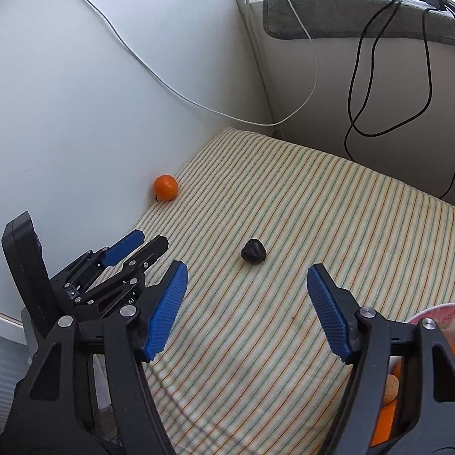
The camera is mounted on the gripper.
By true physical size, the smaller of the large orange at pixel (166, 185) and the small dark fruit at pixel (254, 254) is the small dark fruit.
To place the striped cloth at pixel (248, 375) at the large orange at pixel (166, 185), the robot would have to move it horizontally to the left in the image.
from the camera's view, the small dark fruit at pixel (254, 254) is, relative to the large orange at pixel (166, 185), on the right.
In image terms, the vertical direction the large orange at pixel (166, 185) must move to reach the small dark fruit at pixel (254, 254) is down.
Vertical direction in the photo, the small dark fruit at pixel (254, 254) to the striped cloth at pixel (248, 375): down.
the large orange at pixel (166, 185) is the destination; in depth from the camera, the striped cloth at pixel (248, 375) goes farther
